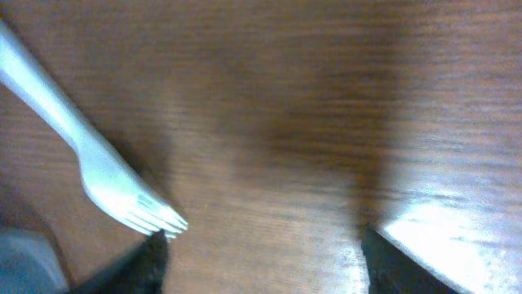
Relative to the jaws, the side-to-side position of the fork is 2.4 in to the left.
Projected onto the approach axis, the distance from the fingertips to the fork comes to 0.9 in.
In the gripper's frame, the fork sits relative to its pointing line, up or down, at 0.3 in up.
